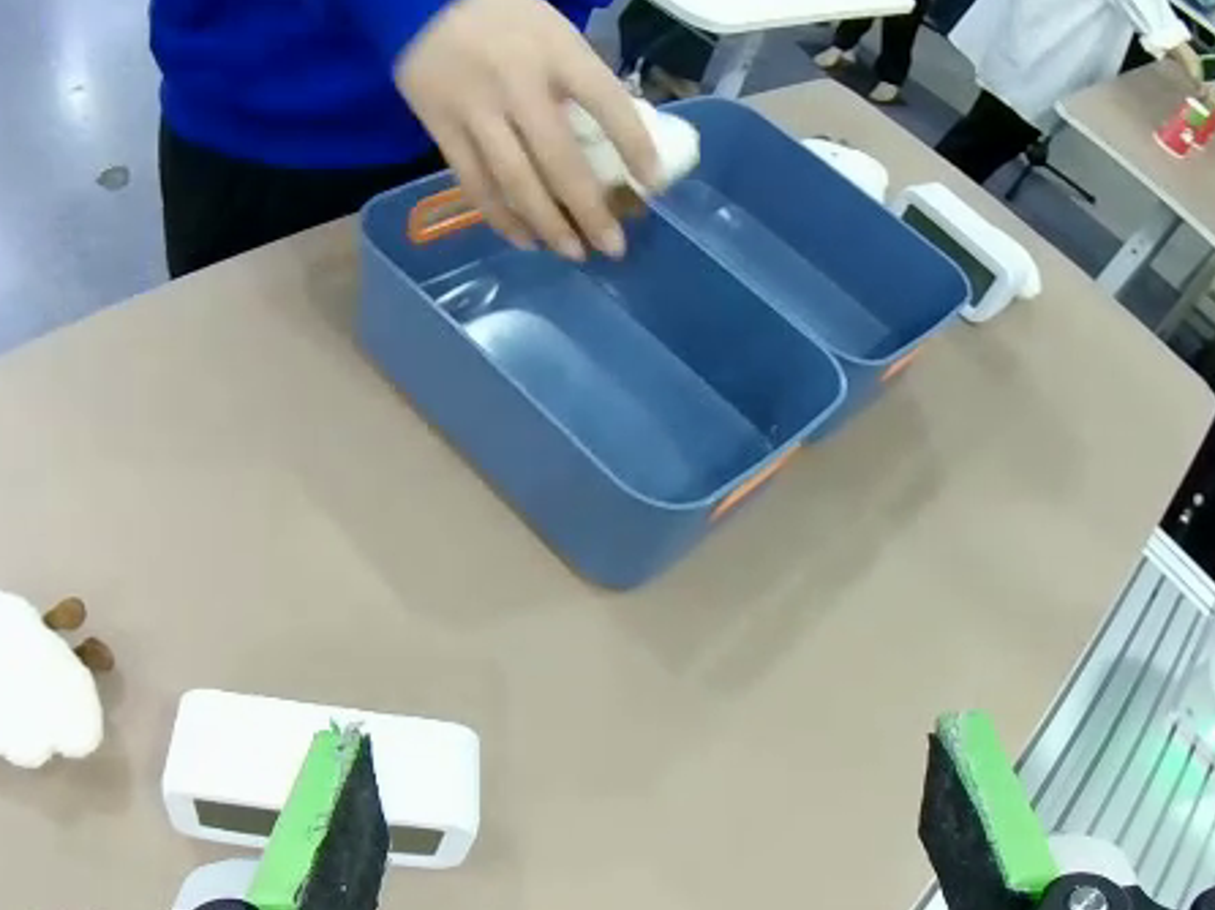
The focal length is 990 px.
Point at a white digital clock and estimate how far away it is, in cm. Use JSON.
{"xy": [992, 262], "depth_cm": 87.4}
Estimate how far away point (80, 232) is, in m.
1.74
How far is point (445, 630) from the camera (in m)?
0.52
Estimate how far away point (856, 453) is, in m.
0.71
